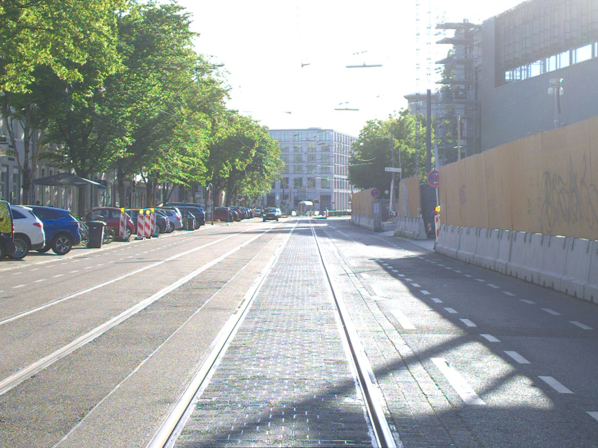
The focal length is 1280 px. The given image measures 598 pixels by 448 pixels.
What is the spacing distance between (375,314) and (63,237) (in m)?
27.3

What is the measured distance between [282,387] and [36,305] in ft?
31.6

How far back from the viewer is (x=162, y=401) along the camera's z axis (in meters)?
9.92

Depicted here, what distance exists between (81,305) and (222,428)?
1079 cm

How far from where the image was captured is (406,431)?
8.77 meters

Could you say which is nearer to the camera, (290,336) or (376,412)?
(376,412)

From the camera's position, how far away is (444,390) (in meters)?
10.8

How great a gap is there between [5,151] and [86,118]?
6032 mm

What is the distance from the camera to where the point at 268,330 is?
15.7 metres

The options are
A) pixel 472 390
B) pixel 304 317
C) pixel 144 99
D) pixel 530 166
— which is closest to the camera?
pixel 472 390

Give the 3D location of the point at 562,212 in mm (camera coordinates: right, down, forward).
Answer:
(5099, -229, 24855)

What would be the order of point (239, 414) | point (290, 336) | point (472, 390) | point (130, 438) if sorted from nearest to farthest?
point (130, 438) → point (239, 414) → point (472, 390) → point (290, 336)

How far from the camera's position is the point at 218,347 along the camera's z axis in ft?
45.0

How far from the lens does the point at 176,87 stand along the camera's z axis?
60.4 metres

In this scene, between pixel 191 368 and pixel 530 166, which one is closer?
pixel 191 368

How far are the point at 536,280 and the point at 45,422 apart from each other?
19.1 meters

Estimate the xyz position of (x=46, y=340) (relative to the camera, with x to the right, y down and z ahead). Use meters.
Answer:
(-2.86, 1.31, 14.43)

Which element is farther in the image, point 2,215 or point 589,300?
point 2,215

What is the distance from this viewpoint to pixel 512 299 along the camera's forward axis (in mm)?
21151

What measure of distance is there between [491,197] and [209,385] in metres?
24.6

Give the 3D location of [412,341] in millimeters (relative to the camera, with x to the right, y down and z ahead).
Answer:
(1285, 1311, 14475)

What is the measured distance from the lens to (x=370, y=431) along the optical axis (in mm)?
8676

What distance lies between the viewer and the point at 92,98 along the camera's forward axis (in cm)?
4683
